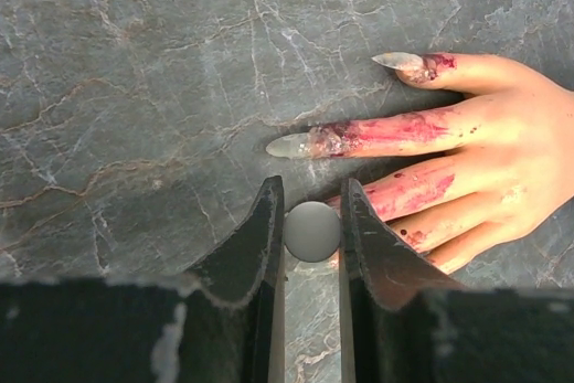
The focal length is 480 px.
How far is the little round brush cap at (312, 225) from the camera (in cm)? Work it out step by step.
Real size ≈ 1.6 cm
Endpoints: (312, 201), (312, 263)
Apparent size = 263 - 201 = 62 px
Distance from the camera = focal length · real size / apparent size = 480 · 1.6 / 62 = 12.4 cm
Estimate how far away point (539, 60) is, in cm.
28.9
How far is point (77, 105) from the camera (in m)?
0.138
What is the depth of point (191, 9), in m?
0.161
